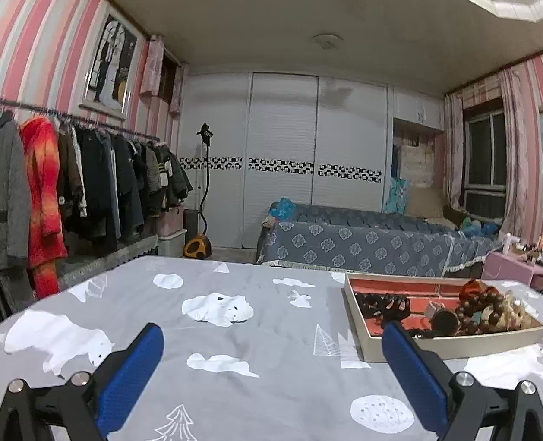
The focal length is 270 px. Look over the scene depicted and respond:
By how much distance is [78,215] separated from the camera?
1.279 m

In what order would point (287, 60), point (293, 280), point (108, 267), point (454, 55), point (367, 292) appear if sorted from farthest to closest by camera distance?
point (287, 60), point (454, 55), point (108, 267), point (293, 280), point (367, 292)

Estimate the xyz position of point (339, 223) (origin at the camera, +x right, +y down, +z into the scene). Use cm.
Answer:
(75.4, 2.9, 291.0)

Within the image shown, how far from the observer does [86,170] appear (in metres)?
1.241

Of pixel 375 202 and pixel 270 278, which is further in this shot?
pixel 375 202

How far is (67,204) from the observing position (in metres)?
1.137

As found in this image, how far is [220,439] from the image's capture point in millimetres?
150

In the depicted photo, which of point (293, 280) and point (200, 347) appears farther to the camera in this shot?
point (293, 280)

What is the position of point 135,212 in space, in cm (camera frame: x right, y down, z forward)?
(-98.1, -7.5, 174.4)

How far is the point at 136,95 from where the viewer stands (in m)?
2.402

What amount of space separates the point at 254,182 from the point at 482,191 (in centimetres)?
312.0

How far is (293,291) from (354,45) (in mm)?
3179

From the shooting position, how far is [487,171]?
251.2 cm

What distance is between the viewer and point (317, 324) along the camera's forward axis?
1.168ft

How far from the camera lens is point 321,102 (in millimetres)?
3416

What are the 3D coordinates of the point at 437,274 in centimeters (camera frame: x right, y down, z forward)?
(115.7, 35.2, 156.7)

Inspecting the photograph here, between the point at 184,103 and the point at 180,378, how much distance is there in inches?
156.12

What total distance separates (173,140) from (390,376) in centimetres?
391.5

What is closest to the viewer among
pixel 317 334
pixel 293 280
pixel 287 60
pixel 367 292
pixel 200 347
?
pixel 200 347

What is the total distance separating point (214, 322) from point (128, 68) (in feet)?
9.396

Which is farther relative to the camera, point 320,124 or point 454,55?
point 320,124

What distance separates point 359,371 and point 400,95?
4089 mm

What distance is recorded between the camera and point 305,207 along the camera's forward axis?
335.7 centimetres
